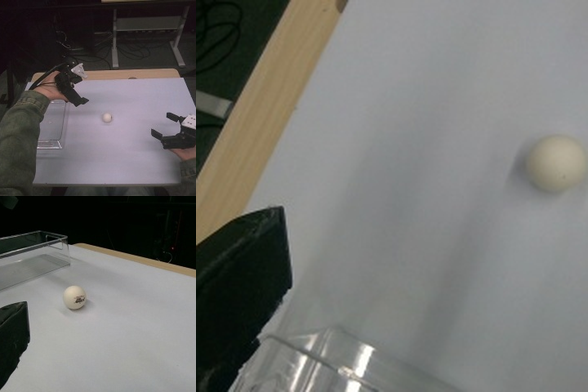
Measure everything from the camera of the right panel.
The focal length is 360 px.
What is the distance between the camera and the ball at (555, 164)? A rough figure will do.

About 23 centimetres.

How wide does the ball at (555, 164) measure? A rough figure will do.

About 4 centimetres.

